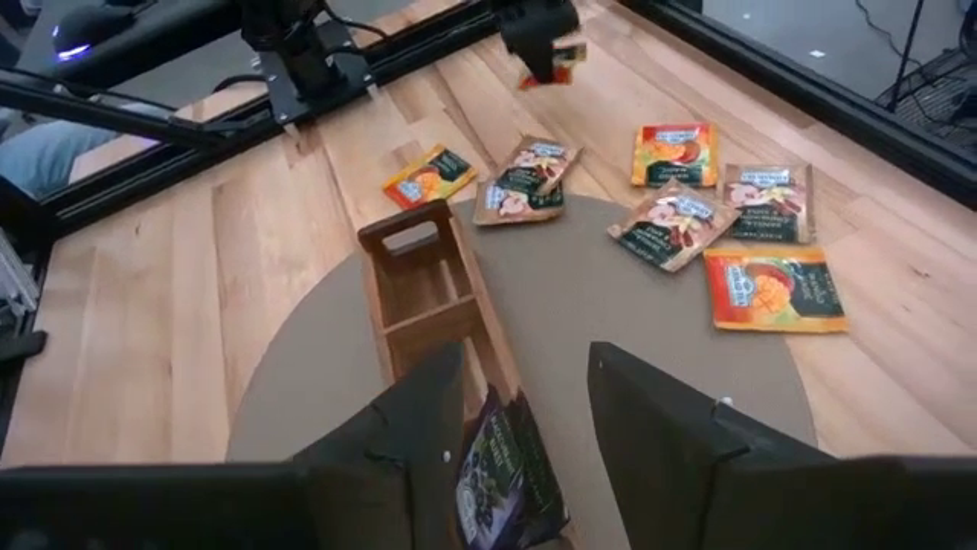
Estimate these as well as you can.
jaw tips to the wooden tray at pixel (420, 291) forward along the tool axis - 26.0 centimetres
the wooden tray at pixel (420, 291) left/right from fingers - left 6.1 centimetres
